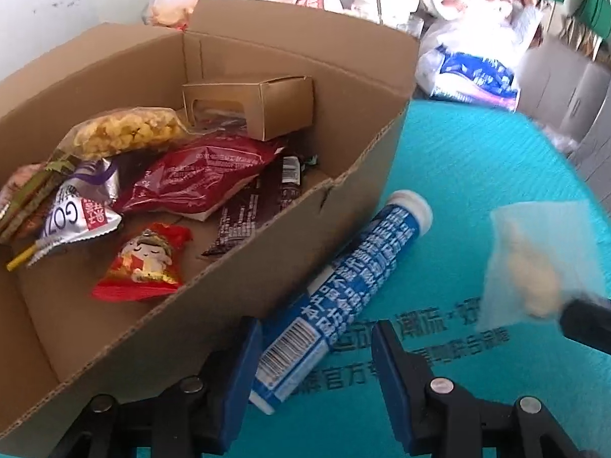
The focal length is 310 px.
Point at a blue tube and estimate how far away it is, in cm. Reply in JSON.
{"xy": [310, 326], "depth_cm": 13.1}
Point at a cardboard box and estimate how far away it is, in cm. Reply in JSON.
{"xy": [273, 105], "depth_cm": 16.8}
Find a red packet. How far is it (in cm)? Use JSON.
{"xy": [144, 269], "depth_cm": 12.7}
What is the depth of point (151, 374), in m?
0.080
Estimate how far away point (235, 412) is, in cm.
7.4
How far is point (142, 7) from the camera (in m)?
0.323
